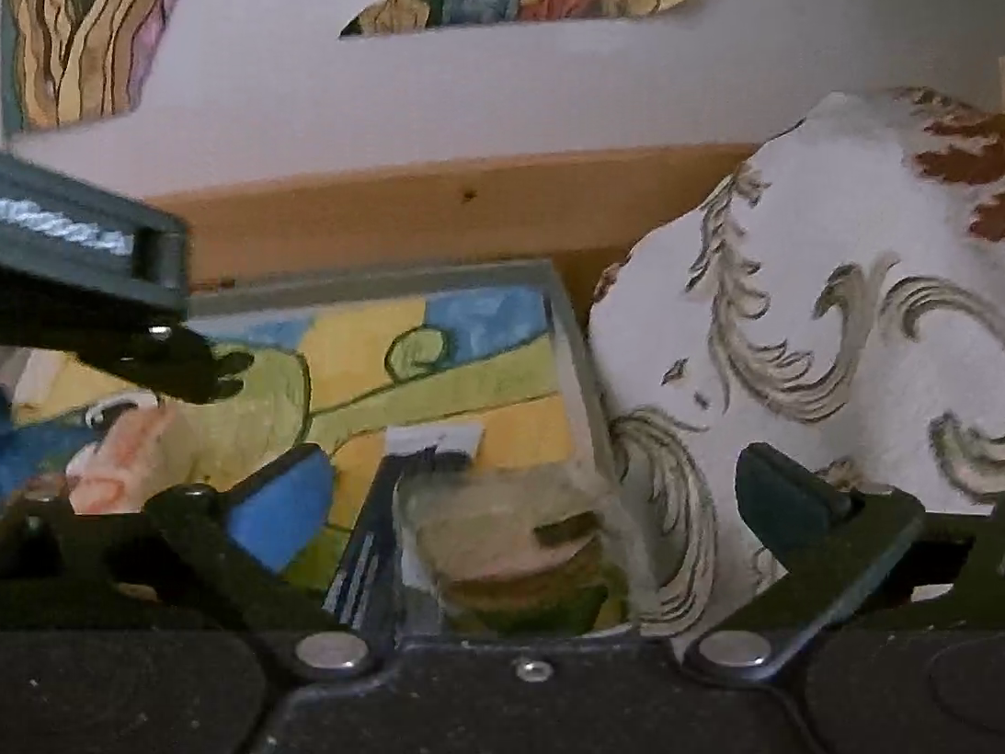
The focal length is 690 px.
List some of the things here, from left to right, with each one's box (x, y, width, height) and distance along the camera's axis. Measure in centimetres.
- colorful paper drawing: [188, 287, 386, 305]; 34.5 cm
- clear plastic bag: [395, 463, 259, 174]; 17.0 cm

